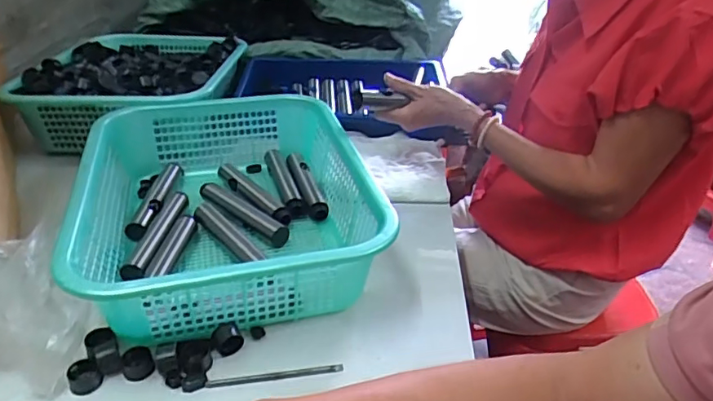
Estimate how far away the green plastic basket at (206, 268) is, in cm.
60.1
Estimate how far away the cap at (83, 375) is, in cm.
45.2
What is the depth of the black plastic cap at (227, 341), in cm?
48.1
